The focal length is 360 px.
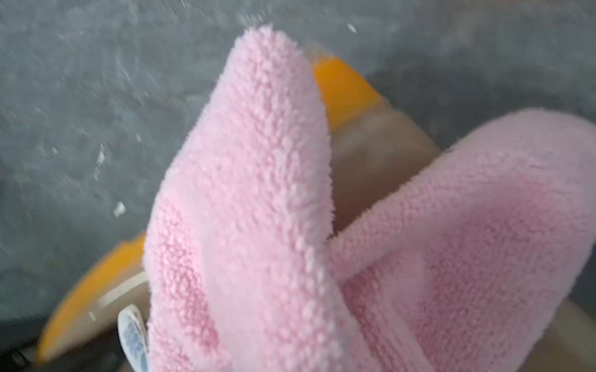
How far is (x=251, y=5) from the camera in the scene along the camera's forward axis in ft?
0.78

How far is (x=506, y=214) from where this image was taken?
10.9 centimetres

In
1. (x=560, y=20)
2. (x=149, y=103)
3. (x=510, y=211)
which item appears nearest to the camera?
(x=510, y=211)

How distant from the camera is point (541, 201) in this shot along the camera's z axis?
0.11 meters

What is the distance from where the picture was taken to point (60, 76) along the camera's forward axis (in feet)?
1.01

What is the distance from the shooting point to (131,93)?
0.27m

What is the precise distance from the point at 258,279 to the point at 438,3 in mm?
181

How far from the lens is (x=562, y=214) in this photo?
0.353ft

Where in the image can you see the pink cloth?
(469, 246)

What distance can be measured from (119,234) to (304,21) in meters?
0.19

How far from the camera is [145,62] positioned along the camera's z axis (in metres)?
0.27

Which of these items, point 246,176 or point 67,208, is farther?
point 67,208

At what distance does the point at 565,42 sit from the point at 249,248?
17.7cm

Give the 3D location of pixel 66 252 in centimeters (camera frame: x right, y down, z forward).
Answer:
(-18.5, 4.9, 27.4)

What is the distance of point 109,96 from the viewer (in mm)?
279

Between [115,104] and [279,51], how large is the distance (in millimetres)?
239

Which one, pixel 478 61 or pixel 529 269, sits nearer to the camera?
pixel 529 269

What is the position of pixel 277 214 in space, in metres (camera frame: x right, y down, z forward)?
(-0.004, 0.005, 0.070)
